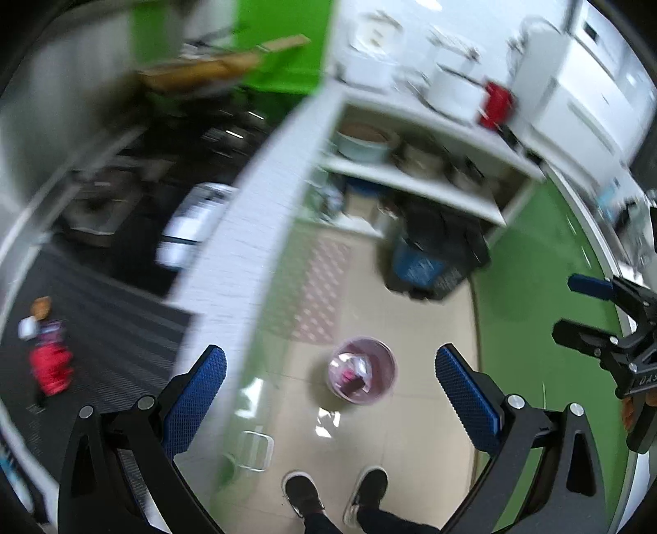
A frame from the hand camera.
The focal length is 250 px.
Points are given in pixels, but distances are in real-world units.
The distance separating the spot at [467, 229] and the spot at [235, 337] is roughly one hundred ten centimetres.
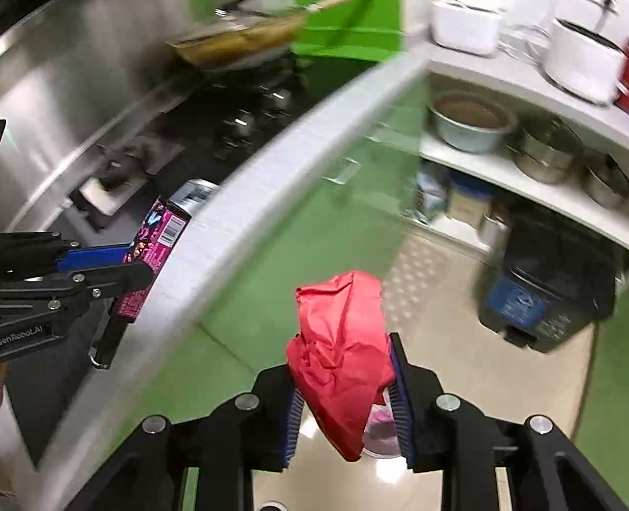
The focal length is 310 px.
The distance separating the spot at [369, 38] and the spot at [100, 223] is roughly eighty-one centimetres.
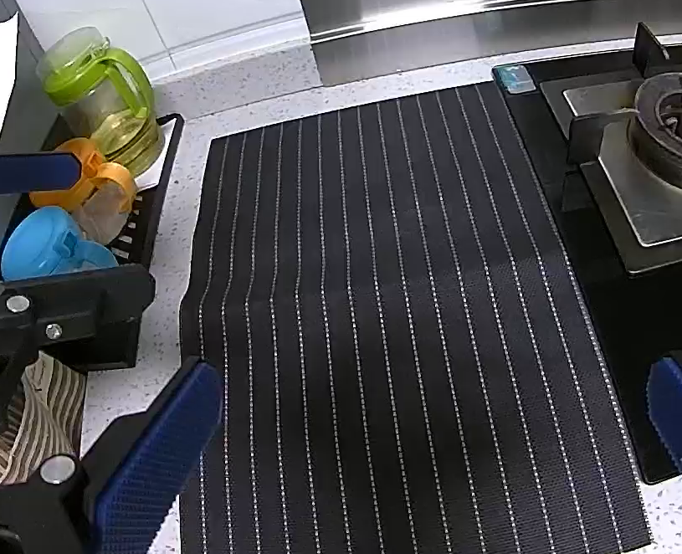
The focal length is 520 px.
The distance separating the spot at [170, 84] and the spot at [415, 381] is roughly forty-one centimetres.
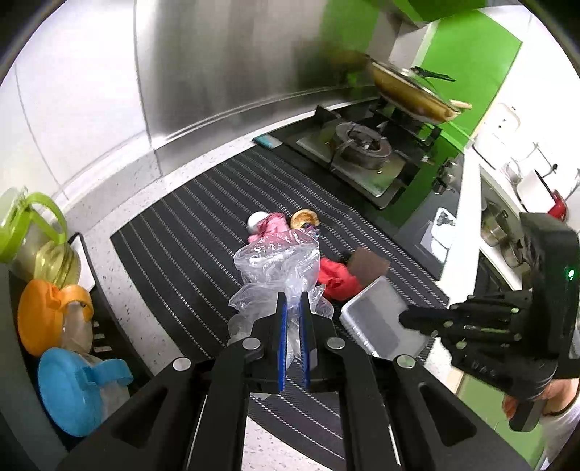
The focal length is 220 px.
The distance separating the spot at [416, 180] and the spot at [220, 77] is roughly forty-four centimetres.
